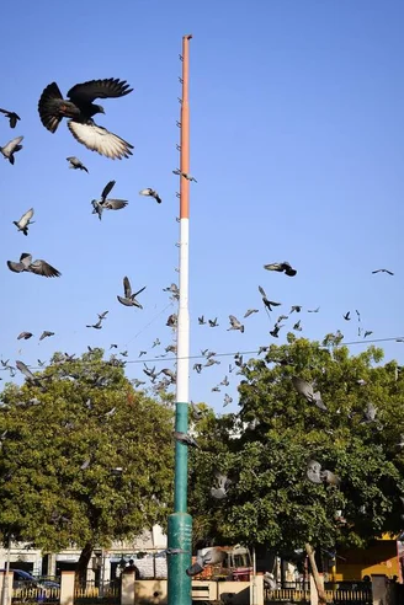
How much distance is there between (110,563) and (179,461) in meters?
53.2

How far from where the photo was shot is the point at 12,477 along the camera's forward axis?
36606 mm

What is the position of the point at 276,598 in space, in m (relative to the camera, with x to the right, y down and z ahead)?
(3.55, 14.11, 38.06)

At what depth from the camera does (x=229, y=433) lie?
153ft

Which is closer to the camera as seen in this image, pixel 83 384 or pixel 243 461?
pixel 243 461

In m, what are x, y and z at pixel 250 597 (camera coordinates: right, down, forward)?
(2.14, 13.01, 35.23)

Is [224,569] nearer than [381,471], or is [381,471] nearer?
[381,471]

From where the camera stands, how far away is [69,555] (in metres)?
71.3

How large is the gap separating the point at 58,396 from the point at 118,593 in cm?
1004

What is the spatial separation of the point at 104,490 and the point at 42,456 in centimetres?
328

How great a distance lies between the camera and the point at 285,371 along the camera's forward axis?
42743 millimetres

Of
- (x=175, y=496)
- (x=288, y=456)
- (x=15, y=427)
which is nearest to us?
(x=175, y=496)

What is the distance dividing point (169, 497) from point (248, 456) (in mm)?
8432

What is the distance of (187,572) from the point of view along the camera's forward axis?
17.9 metres

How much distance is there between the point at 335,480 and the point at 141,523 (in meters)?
22.9

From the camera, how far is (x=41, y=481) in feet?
120

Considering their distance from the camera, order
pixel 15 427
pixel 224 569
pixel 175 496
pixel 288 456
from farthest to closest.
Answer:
pixel 224 569 > pixel 15 427 > pixel 288 456 > pixel 175 496

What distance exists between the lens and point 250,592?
116ft

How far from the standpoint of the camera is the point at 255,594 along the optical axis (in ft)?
115

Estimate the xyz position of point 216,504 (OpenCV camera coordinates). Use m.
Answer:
(0.65, 9.31, 36.76)

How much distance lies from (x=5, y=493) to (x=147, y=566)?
85.2ft

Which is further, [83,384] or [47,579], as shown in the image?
[47,579]

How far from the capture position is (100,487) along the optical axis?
123ft
